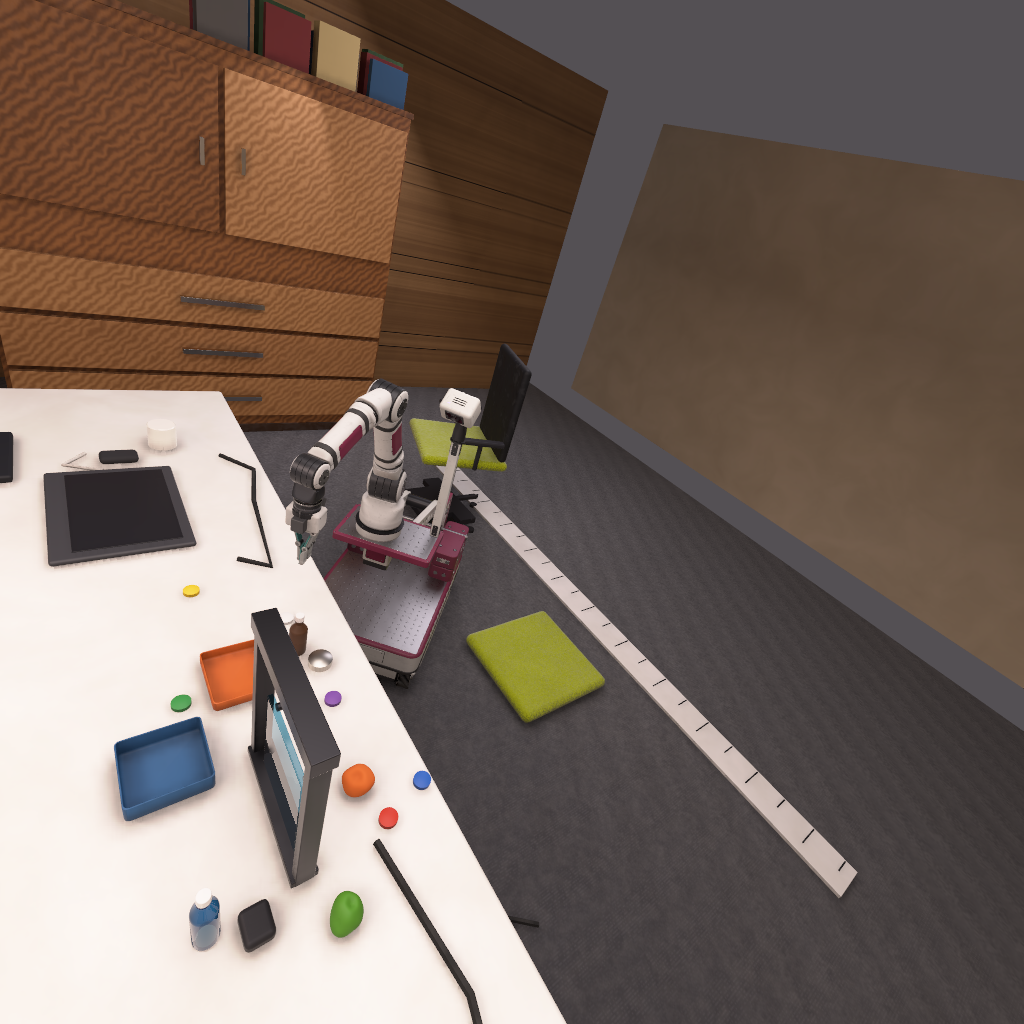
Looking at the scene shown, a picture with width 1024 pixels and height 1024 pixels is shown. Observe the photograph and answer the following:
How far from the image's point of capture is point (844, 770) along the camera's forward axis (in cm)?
255.7

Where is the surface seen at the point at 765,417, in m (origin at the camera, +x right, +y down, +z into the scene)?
(2.314, -0.863, 4.781)

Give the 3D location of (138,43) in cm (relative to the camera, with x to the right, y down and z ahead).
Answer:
(-166.1, -208.4, 233.0)

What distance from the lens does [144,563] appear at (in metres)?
1.48

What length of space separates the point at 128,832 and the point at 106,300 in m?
2.88

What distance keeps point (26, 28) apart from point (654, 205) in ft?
16.02

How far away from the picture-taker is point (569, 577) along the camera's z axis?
325.4 cm

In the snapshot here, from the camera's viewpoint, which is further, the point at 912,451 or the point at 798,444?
the point at 798,444

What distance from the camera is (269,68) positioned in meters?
2.64

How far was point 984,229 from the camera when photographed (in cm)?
350.3

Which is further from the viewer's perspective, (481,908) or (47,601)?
(47,601)

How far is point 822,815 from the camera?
7.556 ft

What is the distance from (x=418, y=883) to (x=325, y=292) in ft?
10.98

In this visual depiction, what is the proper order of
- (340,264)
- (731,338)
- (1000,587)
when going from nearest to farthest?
1. (340,264)
2. (1000,587)
3. (731,338)

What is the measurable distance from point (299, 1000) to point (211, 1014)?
0.12 metres

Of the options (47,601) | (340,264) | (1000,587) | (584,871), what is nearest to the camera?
(47,601)

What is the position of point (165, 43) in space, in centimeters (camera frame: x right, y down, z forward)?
(-158.4, -214.1, 239.4)

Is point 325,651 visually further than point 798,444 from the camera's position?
No

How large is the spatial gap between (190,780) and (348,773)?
305mm

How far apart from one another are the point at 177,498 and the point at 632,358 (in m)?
5.07

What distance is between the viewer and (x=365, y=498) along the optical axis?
5.869 ft

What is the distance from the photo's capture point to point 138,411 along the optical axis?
2.11m

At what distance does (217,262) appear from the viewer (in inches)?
117.40
